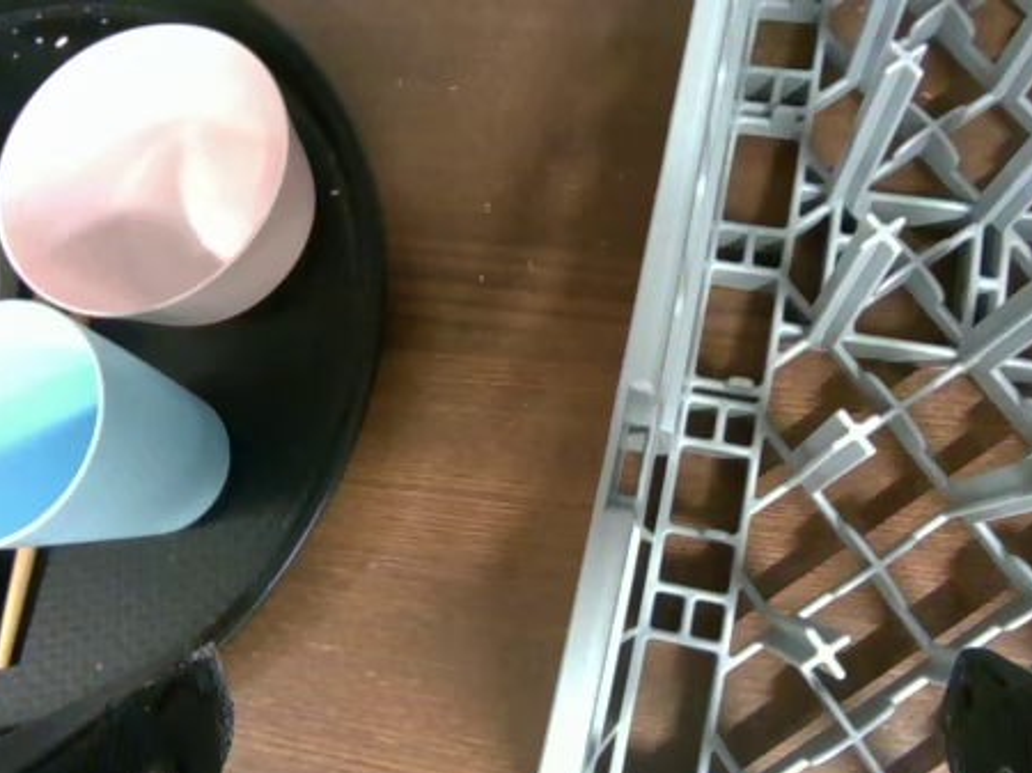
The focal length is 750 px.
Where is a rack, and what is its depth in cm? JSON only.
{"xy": [996, 345], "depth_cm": 23.2}
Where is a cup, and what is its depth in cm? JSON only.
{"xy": [35, 436], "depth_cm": 25.5}
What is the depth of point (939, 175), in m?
0.275
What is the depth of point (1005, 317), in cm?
22.0
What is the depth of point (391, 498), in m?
0.280
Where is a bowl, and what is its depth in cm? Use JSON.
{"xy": [150, 170], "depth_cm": 31.7}
